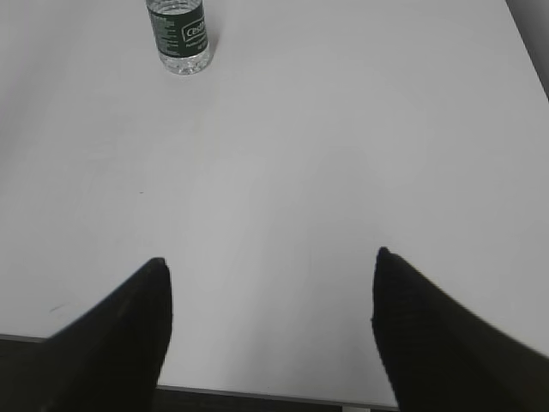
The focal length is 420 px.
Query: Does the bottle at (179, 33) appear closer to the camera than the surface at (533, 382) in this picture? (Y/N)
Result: N.
